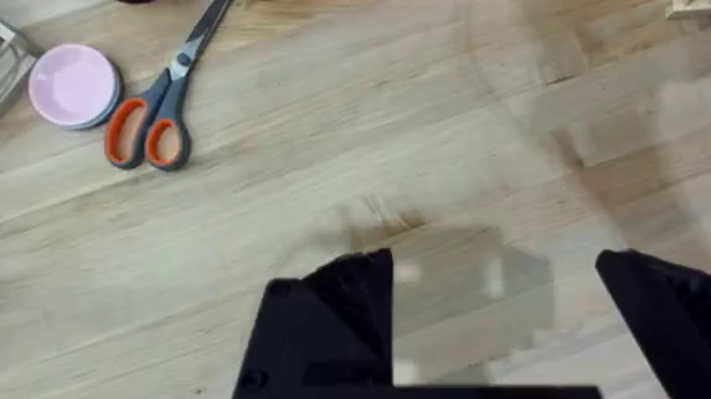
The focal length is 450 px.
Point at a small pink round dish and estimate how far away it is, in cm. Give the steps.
Position in the image: (75, 84)
Edge pixels: (37, 62), (112, 110)
Size in pixels = √((112 - 37)² + (110 - 62)²) = 89 px
Physical size ≈ 8.6 cm
Depth = focal length × physical size / size in pixels = 450 × 8.6 / 89 = 43.5 cm
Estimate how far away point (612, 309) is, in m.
0.426
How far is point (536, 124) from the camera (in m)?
0.443
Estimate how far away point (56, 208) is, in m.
0.432
